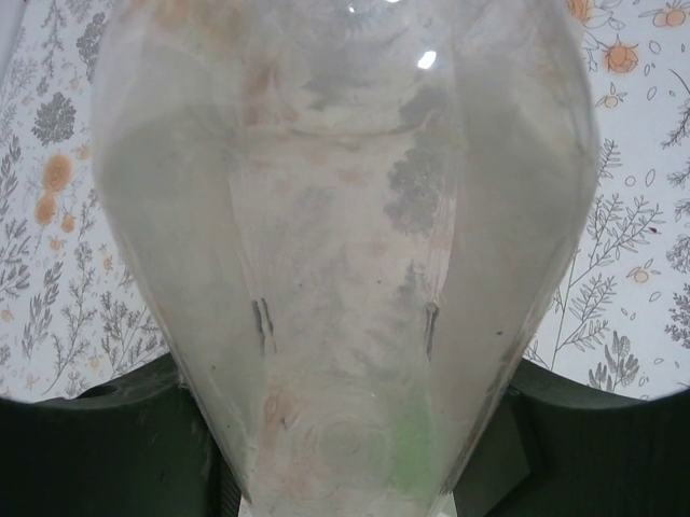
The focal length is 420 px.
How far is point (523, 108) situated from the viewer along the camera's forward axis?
0.996 ft

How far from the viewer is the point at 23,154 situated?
463 mm

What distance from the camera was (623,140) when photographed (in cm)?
27.8

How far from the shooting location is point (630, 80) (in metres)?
0.279

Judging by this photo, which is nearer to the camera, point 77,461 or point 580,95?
point 77,461

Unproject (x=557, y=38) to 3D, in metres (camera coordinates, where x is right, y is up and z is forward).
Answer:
(0.160, 0.163, 0.307)

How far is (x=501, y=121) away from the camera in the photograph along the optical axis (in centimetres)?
29.9

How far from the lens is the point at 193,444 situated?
3.27 inches

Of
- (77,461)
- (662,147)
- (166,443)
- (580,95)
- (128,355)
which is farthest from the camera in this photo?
(128,355)

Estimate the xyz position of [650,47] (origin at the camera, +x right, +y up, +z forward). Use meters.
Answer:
(0.205, 0.140, 0.277)

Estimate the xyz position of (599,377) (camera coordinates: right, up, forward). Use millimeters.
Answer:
(168, -77, 272)

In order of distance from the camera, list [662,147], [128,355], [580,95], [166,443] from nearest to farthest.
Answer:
[166,443]
[662,147]
[580,95]
[128,355]

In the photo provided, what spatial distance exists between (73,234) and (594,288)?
18.47 inches

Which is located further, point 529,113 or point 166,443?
point 529,113

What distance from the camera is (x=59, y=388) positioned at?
41.9 cm

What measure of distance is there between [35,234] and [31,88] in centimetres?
16.6

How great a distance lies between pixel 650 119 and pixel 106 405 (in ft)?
1.111

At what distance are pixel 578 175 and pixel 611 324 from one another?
10.8 cm

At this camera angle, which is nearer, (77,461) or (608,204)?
(77,461)

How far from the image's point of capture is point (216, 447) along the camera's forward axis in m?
0.093

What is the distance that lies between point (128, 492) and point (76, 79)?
20.23 inches

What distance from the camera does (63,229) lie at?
0.435 m
